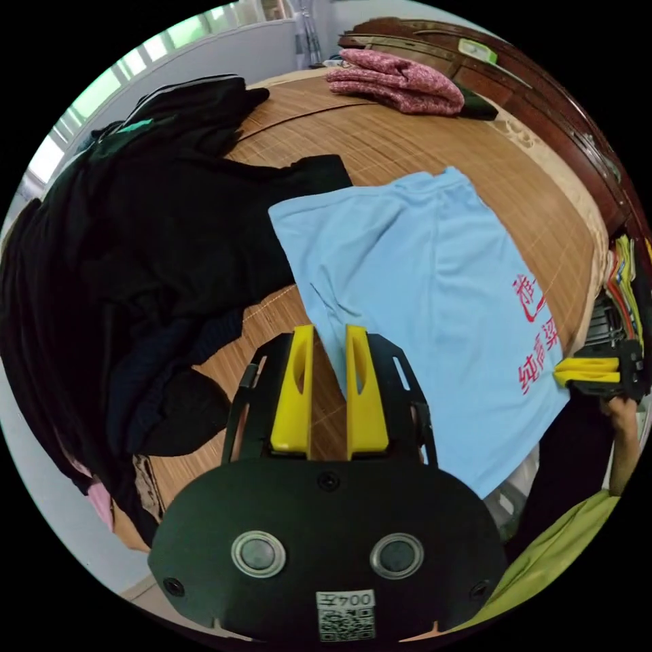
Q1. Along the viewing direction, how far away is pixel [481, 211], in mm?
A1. 211 mm

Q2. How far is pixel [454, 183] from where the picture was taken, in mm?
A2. 207 mm

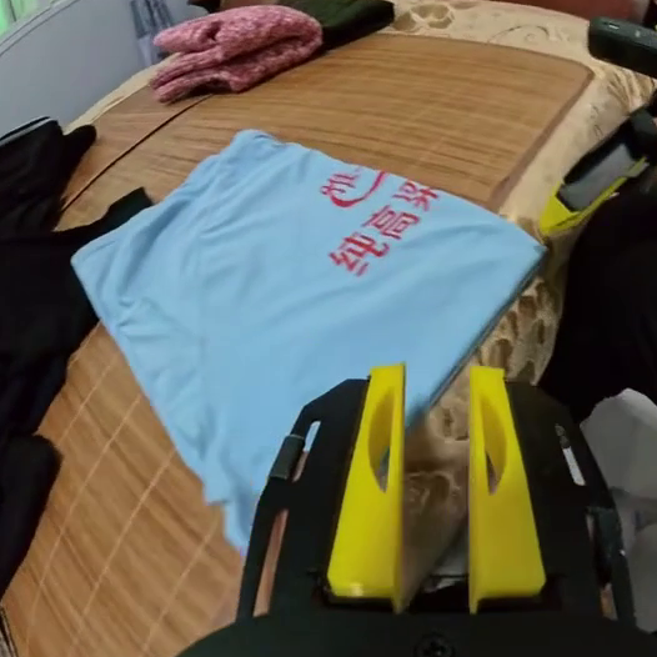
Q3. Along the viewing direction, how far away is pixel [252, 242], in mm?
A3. 394 mm

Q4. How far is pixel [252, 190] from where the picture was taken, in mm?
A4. 454 mm

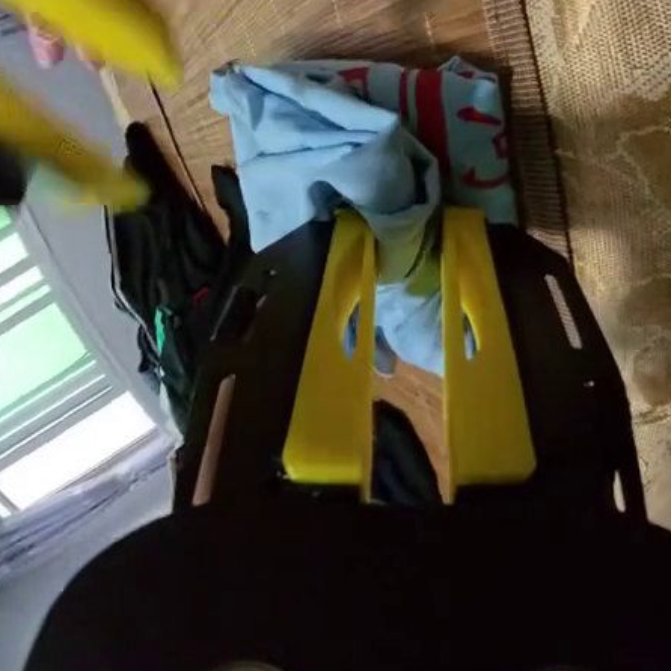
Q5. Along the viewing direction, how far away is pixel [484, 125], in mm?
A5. 136 mm

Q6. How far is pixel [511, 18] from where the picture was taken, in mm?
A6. 116 mm

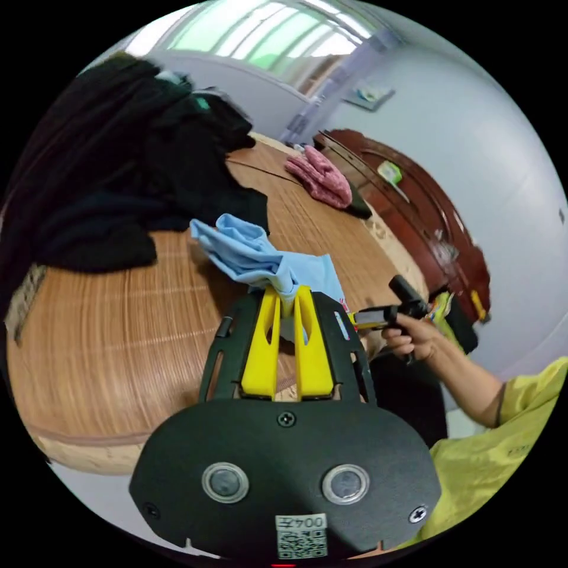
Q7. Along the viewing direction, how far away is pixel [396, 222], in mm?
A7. 1141 mm

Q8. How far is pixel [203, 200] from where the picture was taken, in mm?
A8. 362 mm

